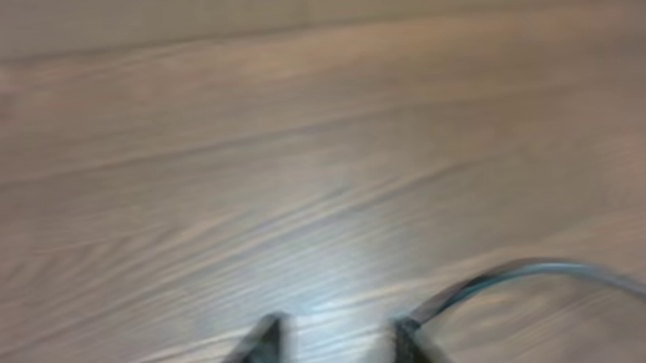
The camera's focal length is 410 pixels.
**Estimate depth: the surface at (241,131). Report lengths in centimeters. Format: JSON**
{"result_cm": 49.3}

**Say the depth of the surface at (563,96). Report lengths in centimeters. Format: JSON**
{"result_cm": 58.1}

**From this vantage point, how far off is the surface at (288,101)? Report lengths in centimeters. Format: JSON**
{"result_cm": 52.1}

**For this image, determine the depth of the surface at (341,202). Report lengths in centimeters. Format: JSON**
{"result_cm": 46.5}

